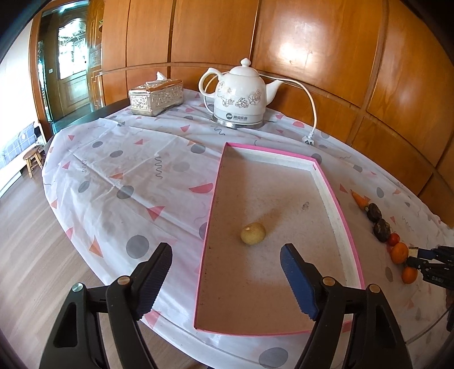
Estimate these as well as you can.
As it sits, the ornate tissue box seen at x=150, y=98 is ten centimetres tall.
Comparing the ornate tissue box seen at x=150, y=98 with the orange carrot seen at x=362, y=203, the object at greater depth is the ornate tissue box.
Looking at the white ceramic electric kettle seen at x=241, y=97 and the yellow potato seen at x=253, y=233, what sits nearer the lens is the yellow potato.
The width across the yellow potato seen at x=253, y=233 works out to three centimetres.
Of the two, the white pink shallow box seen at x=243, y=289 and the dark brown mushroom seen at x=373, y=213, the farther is the dark brown mushroom.
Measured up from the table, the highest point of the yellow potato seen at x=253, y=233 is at two centimetres.
